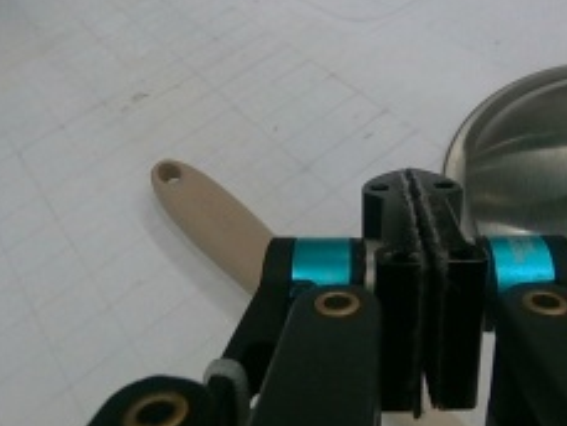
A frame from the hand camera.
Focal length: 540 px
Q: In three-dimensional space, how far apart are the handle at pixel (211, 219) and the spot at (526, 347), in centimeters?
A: 16.6
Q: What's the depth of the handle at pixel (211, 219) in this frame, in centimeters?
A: 21.5
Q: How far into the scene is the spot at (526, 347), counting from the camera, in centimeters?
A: 5.8
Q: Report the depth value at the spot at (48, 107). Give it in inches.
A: 11.9
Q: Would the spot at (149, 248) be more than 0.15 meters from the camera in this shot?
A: yes
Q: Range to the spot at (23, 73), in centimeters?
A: 33.2
